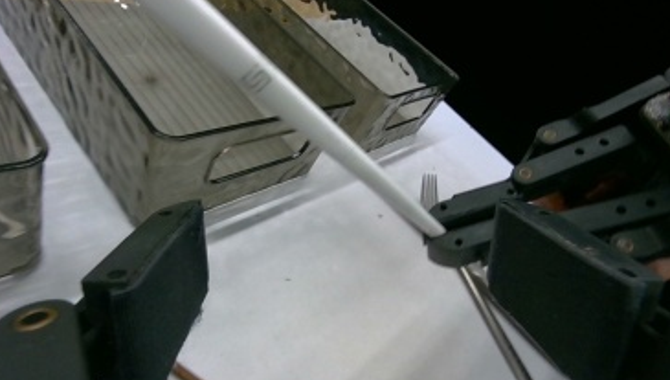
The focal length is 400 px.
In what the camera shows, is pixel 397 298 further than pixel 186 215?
Yes

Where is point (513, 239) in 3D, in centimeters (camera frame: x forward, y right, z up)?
(9.0, 3.9, -1.1)

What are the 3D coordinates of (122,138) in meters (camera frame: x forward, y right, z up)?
(0.201, -0.110, 0.027)

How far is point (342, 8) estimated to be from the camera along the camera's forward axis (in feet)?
1.586

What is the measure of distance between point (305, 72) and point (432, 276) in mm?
188

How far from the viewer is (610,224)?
0.149 metres

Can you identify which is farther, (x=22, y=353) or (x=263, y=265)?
(x=263, y=265)

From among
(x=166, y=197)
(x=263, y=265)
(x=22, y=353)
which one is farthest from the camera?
(x=263, y=265)

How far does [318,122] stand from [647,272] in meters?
0.067

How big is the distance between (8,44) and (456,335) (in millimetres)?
379

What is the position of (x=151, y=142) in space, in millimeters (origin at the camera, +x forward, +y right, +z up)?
(180, -85, 22)

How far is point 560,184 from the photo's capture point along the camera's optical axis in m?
0.171

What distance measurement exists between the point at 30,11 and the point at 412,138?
35.3 cm

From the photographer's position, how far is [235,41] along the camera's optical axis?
6.9 cm

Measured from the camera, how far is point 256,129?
0.219 m

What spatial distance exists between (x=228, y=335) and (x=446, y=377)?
5.80 inches

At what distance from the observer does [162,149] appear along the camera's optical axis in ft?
0.595

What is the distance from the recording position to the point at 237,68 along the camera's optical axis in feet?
0.235

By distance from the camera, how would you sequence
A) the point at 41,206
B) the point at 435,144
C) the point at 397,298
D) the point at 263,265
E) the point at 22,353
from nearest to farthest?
1. the point at 22,353
2. the point at 41,206
3. the point at 263,265
4. the point at 397,298
5. the point at 435,144

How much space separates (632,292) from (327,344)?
195mm

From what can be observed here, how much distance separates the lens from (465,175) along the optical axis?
1.493 feet

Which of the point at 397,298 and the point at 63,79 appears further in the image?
the point at 397,298

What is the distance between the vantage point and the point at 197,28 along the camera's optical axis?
63 millimetres
